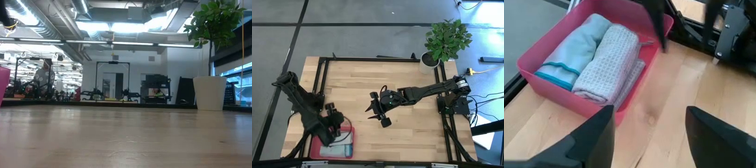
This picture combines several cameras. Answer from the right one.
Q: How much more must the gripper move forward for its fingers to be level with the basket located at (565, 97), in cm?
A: 21.0 cm.
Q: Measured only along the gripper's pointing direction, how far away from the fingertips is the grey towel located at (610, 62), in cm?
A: 27.1 cm.
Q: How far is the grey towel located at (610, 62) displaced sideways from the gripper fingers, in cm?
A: 3.6 cm left.
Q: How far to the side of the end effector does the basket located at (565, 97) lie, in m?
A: 0.101 m left.
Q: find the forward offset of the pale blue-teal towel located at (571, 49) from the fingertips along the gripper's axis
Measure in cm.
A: 29.4 cm.
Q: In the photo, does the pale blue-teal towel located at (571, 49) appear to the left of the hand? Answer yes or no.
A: Yes.
